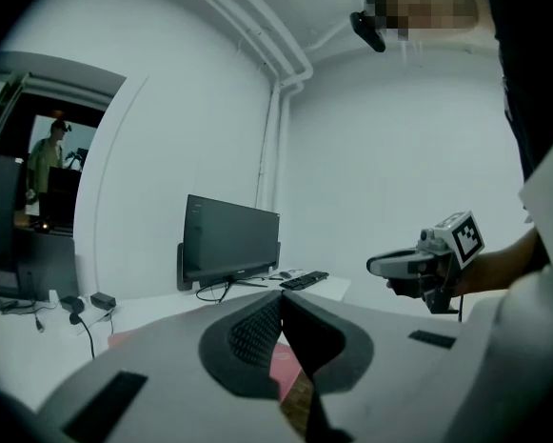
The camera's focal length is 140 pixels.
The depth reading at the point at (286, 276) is 1019 millimeters.
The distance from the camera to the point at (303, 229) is 1270 millimeters.
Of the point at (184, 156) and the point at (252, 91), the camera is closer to the point at (184, 156).
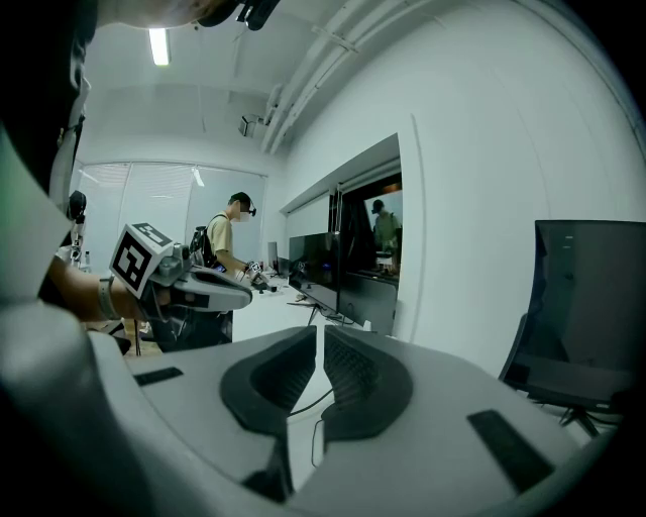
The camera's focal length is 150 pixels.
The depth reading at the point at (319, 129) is 1423 millimeters.
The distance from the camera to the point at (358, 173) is 1110 millimeters.
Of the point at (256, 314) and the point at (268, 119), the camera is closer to the point at (256, 314).
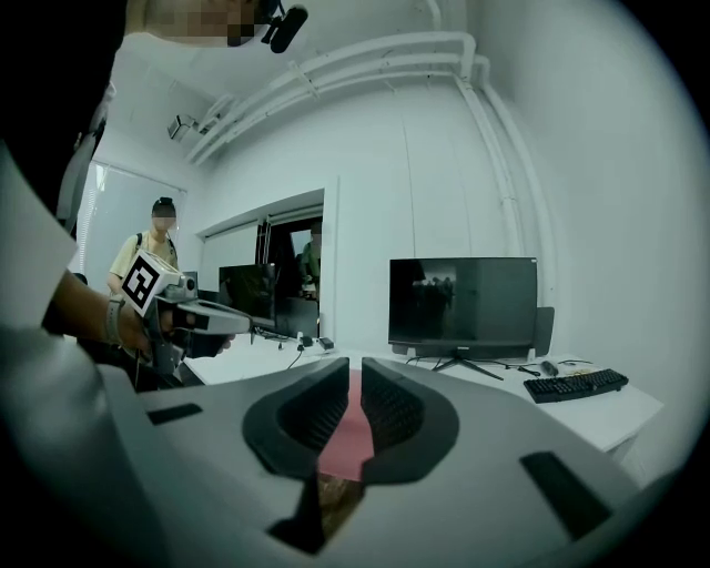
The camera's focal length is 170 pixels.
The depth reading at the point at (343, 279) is 1011 millimeters.
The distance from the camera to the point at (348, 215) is 1023 millimeters.
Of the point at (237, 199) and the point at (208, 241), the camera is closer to the point at (237, 199).
